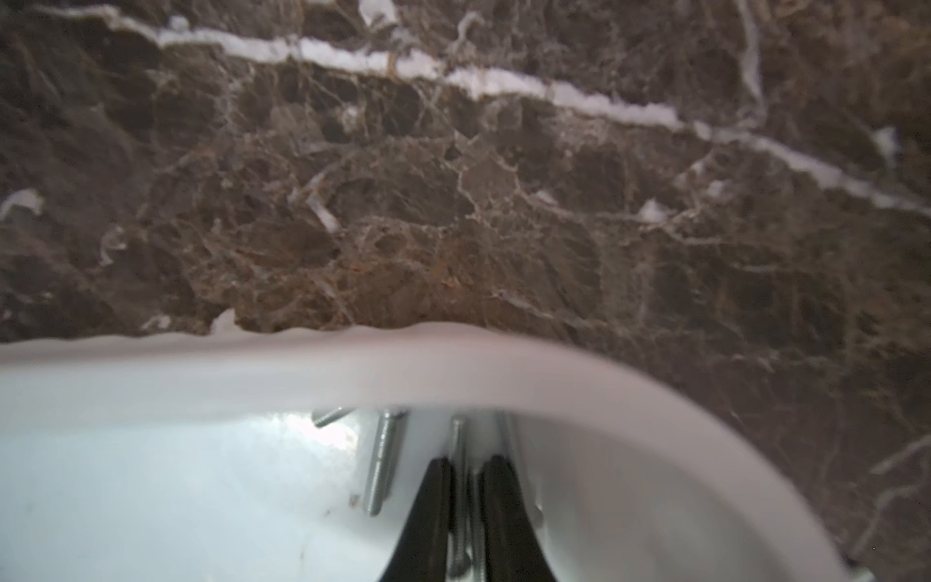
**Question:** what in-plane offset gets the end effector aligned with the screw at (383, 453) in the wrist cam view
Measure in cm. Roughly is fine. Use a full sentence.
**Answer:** To line the gripper up with the screw at (383, 453), it should move 2 cm to the left and 1 cm up.

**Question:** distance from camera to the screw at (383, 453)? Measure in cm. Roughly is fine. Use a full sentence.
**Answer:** As far as I can tell, the screw at (383, 453) is 9 cm from the camera.

